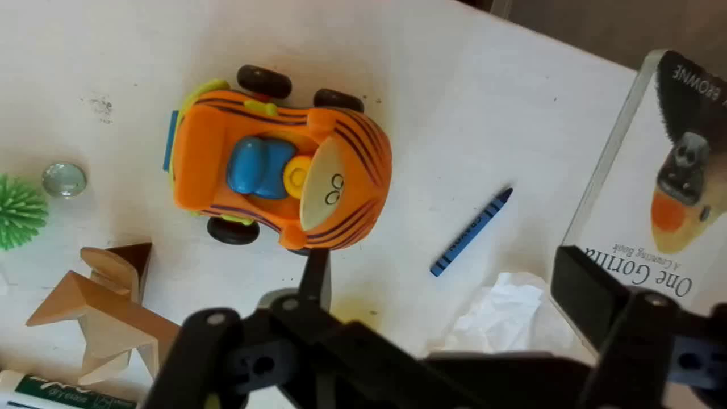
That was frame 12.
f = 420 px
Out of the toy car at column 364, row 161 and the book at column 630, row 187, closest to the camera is the toy car.
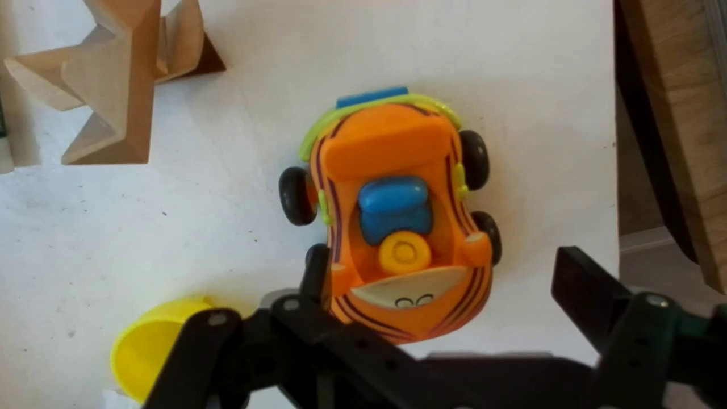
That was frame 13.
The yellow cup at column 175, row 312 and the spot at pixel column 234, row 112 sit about 10.3 cm from each other.
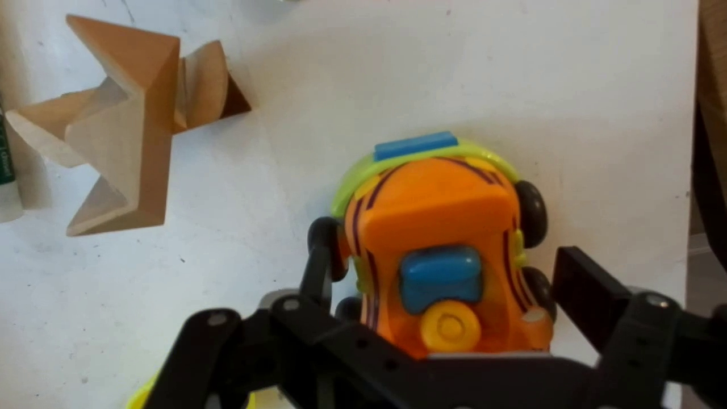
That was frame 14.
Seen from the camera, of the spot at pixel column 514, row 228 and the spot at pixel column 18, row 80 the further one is the spot at pixel column 18, row 80.
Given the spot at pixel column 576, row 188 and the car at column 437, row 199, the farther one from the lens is the spot at pixel column 576, row 188.
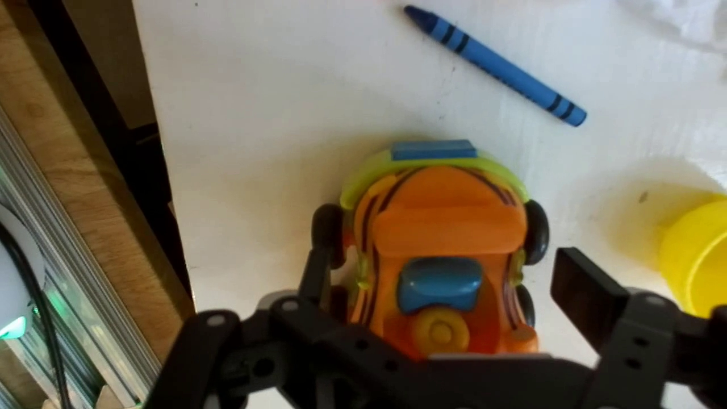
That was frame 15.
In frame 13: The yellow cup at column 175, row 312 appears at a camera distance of 20.7 cm.
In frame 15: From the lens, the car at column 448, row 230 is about 14.2 cm away.
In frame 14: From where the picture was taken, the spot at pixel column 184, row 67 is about 13.8 cm away.
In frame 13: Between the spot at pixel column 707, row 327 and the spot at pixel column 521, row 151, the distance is 11.8 cm.
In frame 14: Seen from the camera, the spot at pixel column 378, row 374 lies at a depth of 8.3 cm.
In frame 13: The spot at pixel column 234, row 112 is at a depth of 20.1 cm.
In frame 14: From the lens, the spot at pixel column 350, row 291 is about 20.2 cm away.
